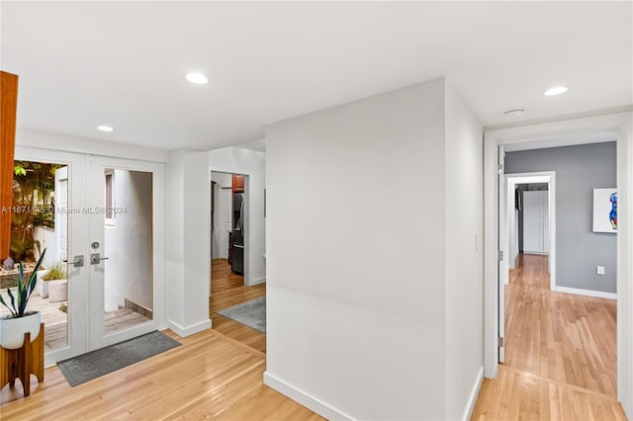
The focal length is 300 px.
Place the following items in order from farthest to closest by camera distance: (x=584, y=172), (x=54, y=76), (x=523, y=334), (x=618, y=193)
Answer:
(x=584, y=172) > (x=523, y=334) > (x=618, y=193) > (x=54, y=76)

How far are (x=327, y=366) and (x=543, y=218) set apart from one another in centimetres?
905

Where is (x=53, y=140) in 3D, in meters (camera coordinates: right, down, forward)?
(-2.51, -0.67, 2.86)

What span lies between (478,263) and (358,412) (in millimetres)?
1508

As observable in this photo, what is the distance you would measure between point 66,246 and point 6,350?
980 millimetres

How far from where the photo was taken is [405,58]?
1444mm

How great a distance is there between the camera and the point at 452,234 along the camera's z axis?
1763 mm

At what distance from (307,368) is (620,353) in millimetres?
2404

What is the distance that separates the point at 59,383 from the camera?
262 cm

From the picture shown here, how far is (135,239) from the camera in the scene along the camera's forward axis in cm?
364

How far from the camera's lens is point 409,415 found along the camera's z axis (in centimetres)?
180

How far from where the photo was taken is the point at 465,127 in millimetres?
2055

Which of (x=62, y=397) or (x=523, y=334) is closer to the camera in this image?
(x=62, y=397)

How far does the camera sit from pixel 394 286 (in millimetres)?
1849

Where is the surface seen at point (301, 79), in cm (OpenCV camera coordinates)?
(-9, -74, 168)

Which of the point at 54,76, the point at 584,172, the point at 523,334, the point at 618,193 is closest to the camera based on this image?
the point at 54,76

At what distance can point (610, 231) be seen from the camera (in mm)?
4656

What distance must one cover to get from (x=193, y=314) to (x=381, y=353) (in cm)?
265

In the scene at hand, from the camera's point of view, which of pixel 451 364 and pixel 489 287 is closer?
pixel 451 364

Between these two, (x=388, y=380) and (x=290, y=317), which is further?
(x=290, y=317)

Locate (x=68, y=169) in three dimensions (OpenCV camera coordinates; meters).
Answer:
(-2.51, -0.42, 3.03)

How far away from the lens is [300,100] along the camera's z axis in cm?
201

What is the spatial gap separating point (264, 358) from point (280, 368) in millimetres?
625
